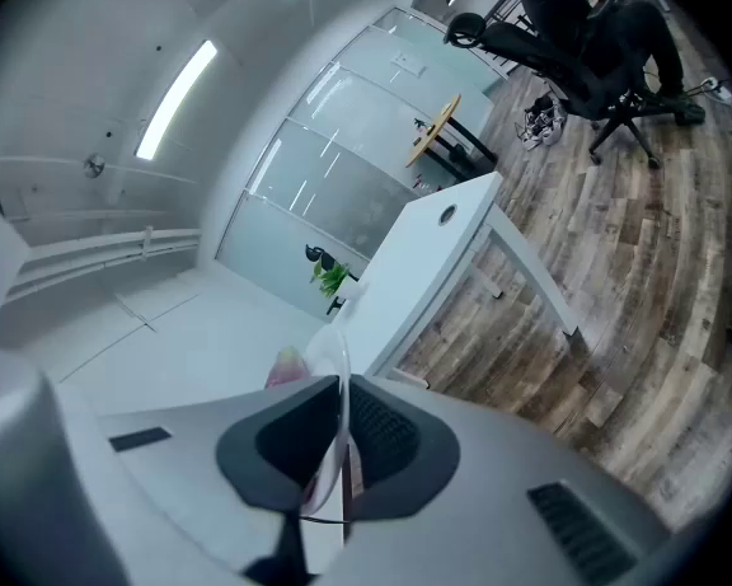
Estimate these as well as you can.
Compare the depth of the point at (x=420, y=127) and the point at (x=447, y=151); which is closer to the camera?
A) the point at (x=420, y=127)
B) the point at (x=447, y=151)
A
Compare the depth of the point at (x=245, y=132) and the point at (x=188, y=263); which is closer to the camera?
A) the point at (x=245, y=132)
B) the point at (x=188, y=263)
A
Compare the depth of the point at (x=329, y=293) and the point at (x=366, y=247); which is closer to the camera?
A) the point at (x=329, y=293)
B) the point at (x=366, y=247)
A
